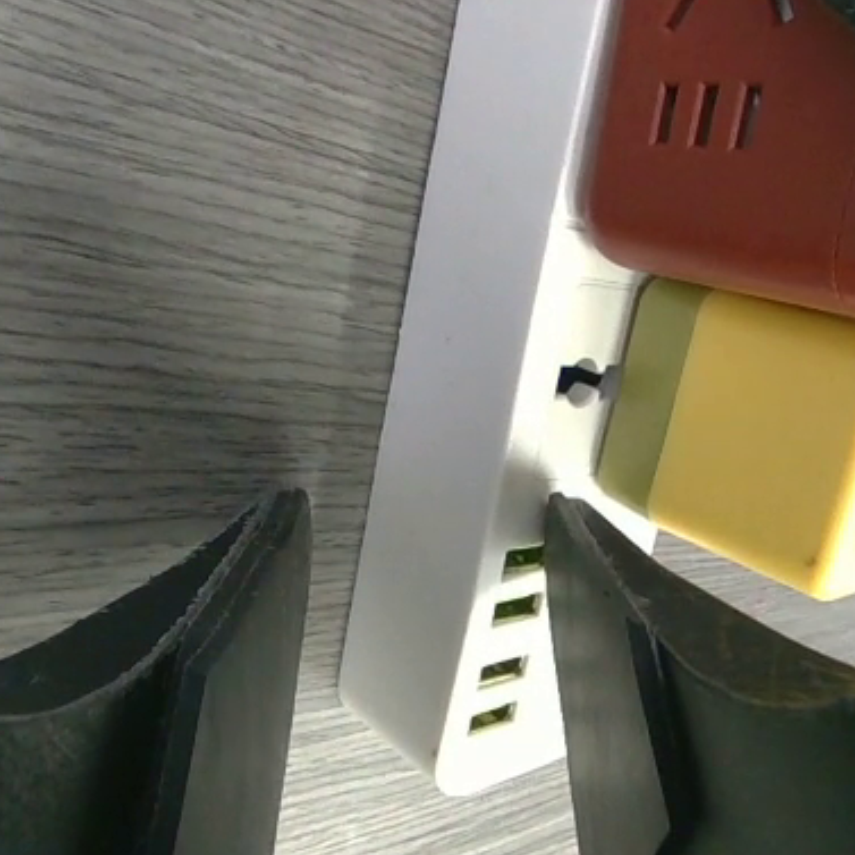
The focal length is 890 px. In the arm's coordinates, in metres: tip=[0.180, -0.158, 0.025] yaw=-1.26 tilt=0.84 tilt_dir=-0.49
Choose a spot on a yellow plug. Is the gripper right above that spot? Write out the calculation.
Yellow plug: at (774, 432)
Spot straight below the gripper: (422, 517)
Offset right in the image ≈ 0.031 m
Offset up in the image ≈ 0.021 m
Image right, in the arm's axes = (cos(yaw), sin(yaw)) = (cos(-1.26), sin(-1.26)) = (0.306, -0.952)
Image up, in the arm's axes = (-sin(yaw), cos(yaw)) = (0.952, 0.306)
Move = offset right × image right + offset up × image up = 0.031 × (0.306, -0.952) + 0.021 × (0.952, 0.306) = (0.029, -0.023) m
Target = tip + move = (0.180, -0.158) + (0.029, -0.023) = (0.209, -0.181) m
Length of the move = √(0.029² + (-0.023)²) = 0.037 m
Lined up (within 0.02 m)? 0.037 ≥ 0.02, so no
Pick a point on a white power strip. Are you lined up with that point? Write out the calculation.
White power strip: at (447, 670)
Spot straight below the gripper: (422, 517)
Offset right in the image ≈ -0.002 m
Offset up in the image ≈ -0.025 m
Image right, in the arm's axes = (cos(yaw), sin(yaw)) = (cos(-1.26), sin(-1.26)) = (0.306, -0.952)
Image up, in the arm's axes = (-sin(yaw), cos(yaw)) = (0.952, 0.306)
Move = offset right × image right + offset up × image up = -0.002 × (0.306, -0.952) + (-0.025) × (0.952, 0.306) = (-0.024, -0.006) m
Target = tip + move = (0.180, -0.158) + (-0.024, -0.006) = (0.156, -0.164) m
Length of the move = √((-0.024)² + (-0.006)²) = 0.025 m
Lined up (within 0.02 m)? 0.025 ≥ 0.02, so no
